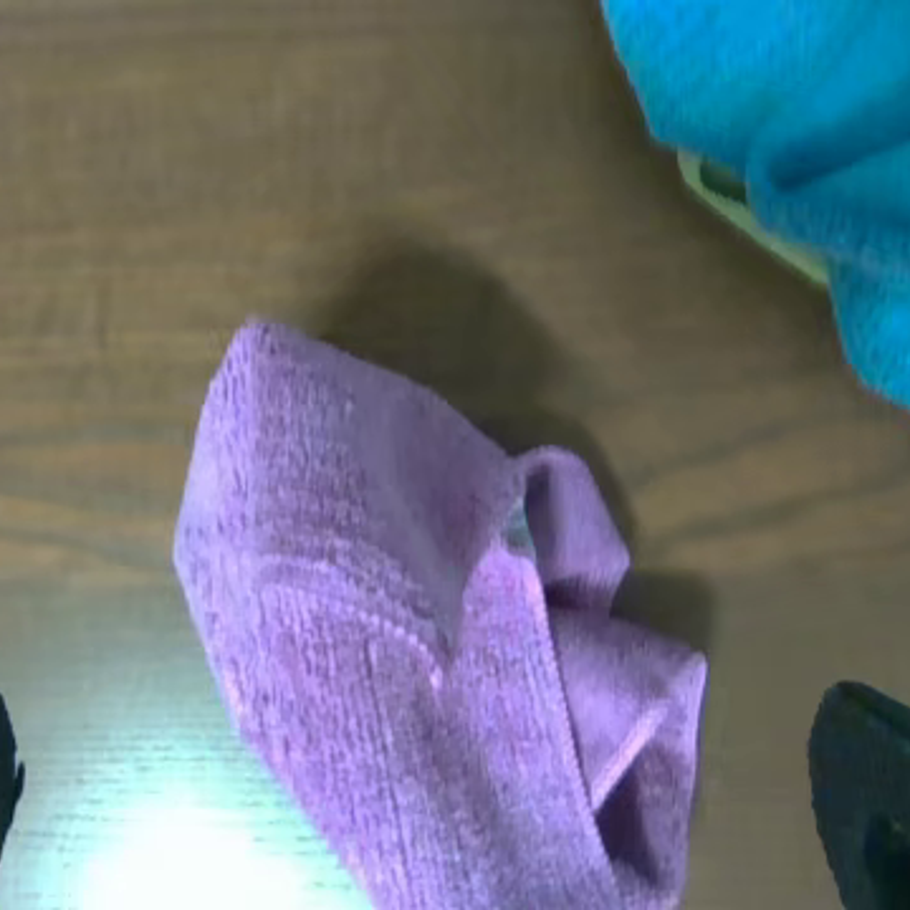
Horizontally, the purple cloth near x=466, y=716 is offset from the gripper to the right.
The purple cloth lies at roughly 0.225 meters from the camera.
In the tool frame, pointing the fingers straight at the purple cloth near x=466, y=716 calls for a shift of 0.018 meters to the right and 0.088 meters down.
